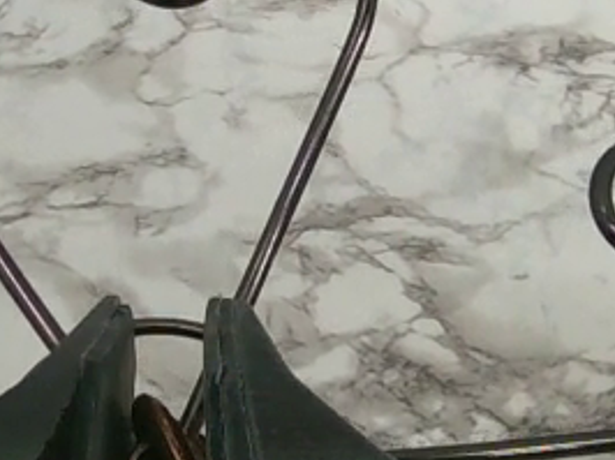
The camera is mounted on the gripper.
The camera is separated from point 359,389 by four hundred eighty-six millimetres.
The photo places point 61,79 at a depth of five hundred thirty-seven millimetres.
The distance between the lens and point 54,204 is five hundred five millimetres.
